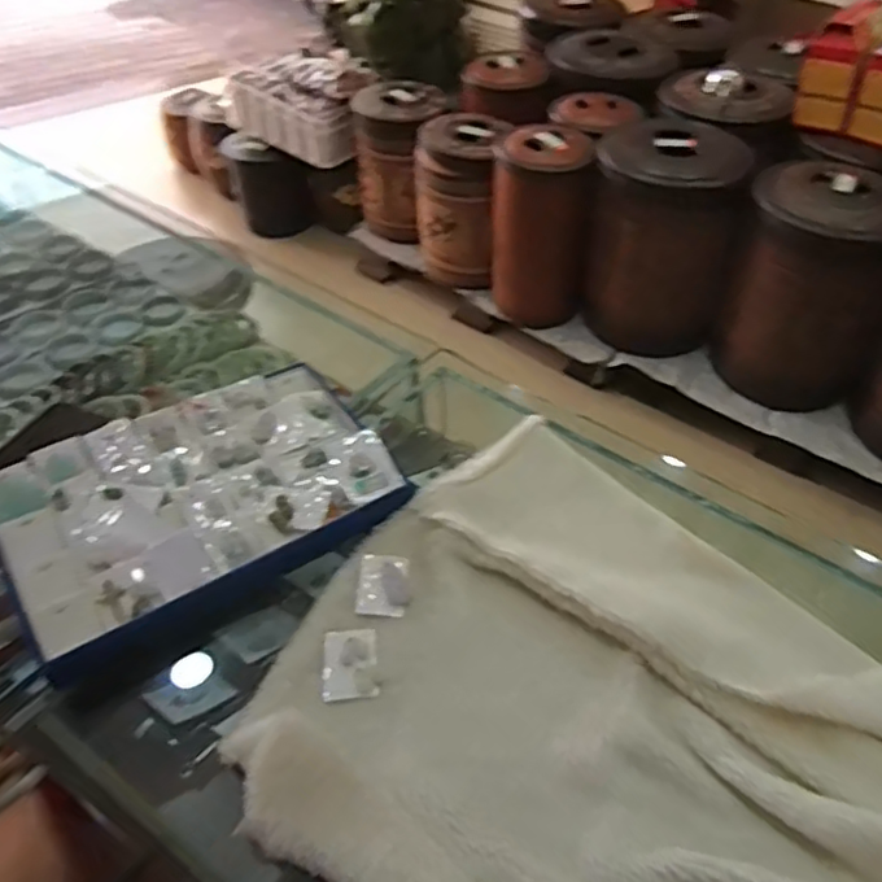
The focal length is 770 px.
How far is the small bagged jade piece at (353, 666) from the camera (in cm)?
67.4
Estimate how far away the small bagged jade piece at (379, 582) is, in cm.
73.1
